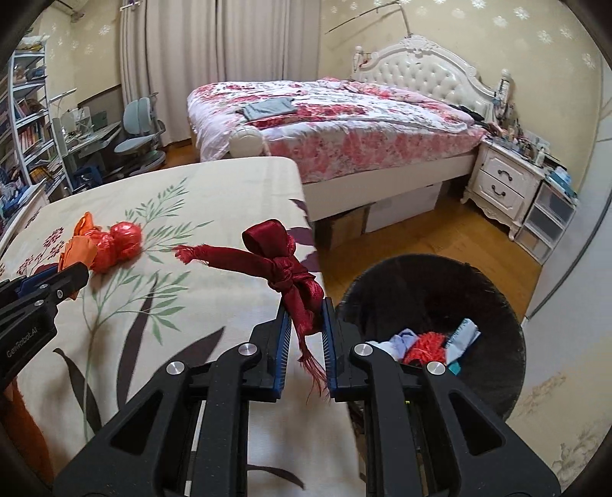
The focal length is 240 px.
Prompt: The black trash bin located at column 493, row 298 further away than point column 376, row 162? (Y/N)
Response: N

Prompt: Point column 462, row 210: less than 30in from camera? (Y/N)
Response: N

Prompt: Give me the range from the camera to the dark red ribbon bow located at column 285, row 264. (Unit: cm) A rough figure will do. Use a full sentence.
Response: In camera coordinates, the dark red ribbon bow located at column 285, row 264 has a depth of 11cm.

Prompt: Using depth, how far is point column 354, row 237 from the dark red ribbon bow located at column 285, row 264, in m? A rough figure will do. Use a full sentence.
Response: The dark red ribbon bow located at column 285, row 264 lies at a distance from point column 354, row 237 of about 1.11m.

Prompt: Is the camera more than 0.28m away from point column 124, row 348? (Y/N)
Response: N

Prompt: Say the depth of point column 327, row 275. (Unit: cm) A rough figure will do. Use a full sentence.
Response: Looking through the camera, point column 327, row 275 is about 102cm away.

